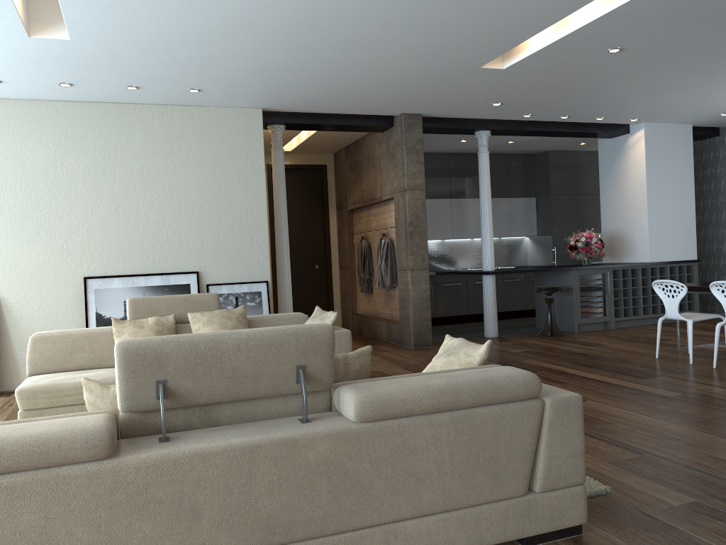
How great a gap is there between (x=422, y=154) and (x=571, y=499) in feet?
19.6

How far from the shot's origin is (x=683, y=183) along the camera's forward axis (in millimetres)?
9507

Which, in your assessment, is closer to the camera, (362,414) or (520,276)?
(362,414)

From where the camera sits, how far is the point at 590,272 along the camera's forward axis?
8979 mm

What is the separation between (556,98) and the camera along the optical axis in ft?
24.8

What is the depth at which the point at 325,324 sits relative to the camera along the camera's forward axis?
2.42 meters

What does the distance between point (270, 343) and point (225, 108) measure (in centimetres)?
546

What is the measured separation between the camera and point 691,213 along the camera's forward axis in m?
9.56

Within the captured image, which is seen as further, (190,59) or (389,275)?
(389,275)

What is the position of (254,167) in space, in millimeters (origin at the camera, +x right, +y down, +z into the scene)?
(-1261, -1220, 7288)

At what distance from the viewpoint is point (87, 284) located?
6.66 m

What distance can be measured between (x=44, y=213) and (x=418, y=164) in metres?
4.34

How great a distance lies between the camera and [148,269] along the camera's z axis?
6.89 metres

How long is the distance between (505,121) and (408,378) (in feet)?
22.9

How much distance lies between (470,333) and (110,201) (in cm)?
536

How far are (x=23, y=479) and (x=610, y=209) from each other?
9.63 m

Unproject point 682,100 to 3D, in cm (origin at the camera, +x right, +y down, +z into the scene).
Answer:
(404, -217, 795)

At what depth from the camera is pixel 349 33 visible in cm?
505

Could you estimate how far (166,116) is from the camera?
6.95m

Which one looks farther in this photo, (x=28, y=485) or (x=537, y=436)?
(x=537, y=436)

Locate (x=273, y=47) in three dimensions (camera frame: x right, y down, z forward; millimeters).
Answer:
(-753, -1890, 5278)

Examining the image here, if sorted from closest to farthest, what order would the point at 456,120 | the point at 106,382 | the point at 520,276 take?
1. the point at 106,382
2. the point at 456,120
3. the point at 520,276

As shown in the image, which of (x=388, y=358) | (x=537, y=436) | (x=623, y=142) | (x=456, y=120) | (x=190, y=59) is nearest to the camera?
(x=537, y=436)
